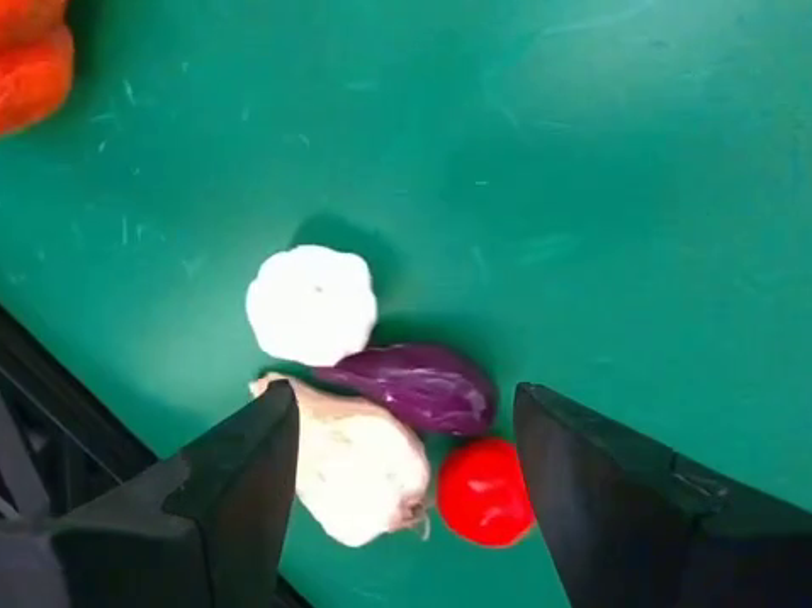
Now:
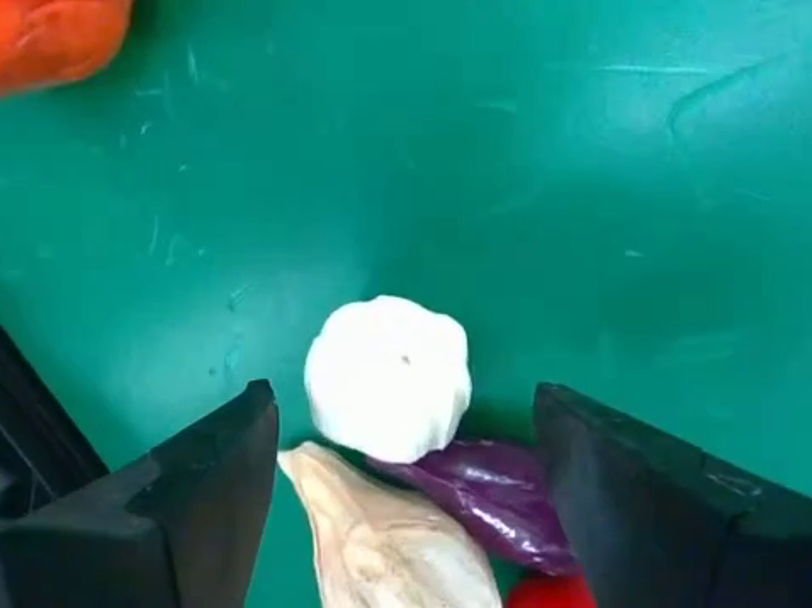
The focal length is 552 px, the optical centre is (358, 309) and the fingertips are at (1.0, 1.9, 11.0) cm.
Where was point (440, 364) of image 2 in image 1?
[350, 290]
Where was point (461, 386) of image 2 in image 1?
[369, 305]
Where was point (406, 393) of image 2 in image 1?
[326, 314]
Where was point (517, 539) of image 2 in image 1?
[429, 412]
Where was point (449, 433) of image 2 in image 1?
[363, 340]
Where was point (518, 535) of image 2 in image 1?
[430, 410]
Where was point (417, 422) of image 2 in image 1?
[336, 334]
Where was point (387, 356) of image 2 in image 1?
[307, 289]
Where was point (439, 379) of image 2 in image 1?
[350, 302]
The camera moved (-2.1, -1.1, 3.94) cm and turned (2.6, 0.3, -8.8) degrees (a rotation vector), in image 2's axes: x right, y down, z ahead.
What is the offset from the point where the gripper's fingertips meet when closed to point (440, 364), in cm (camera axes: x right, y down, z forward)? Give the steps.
Match in image 1: (350, 290)
Lens distortion: small
With the camera's turn undone = (350, 290) rotated by (-2.6, -0.3, 8.8) degrees = (348, 314)
Parallax in x = 348 - 440 = -92 px
Pixels from centre = 348 - 358 = -10 px
Depth = (focal length * move right - pixels from centre * move ahead) / parallax = (552 * (-2.1) - (-10) * 3.94) / (-92) = (-1159.2 - (-39.4)) / (-92) = -1119.8 / (-92) = 12.2 cm
Right of the camera = (x - centre x) * depth / focal length = (440 - 358) * 12.2 / 552 = 1.8 cm
Down from the camera = (y - centre y) * depth / focal length = (364 - 309) * 12.2 / 552 = 1.2 cm
Offset = (right, down, depth) - fingertips = (1.8, 1.2, 12.2) - (1.0, 1.9, 11.0) = (0.8, -0.7, 1.2) cm
Between the fingers? maybe
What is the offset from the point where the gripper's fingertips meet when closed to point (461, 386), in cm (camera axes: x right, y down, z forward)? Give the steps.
Match in image 1: (369, 305)
Lens distortion: small
With the camera's turn undone = (369, 305) rotated by (-2.6, -0.3, 8.8) degrees = (365, 331)
Parallax in x = 365 - 461 = -96 px
Pixels from centre = 365 - 358 = 7 px
Depth = (focal length * move right - pixels from centre * move ahead) / parallax = (552 * (-2.1) - 7 * 3.94) / (-96) = (-1159.2 - 27.58) / (-96) = -1186.78 / (-96) = 12.4 cm
Right of the camera = (x - centre x) * depth / focal length = (461 - 358) * 12.4 / 552 = 2.3 cm
Down from the camera = (y - centre y) * depth / focal length = (386 - 309) * 12.4 / 552 = 1.7 cm
Offset = (right, down, depth) - fingertips = (2.3, 1.7, 12.4) - (1.0, 1.9, 11.0) = (1.3, -0.2, 1.4) cm
Between the fingers? maybe
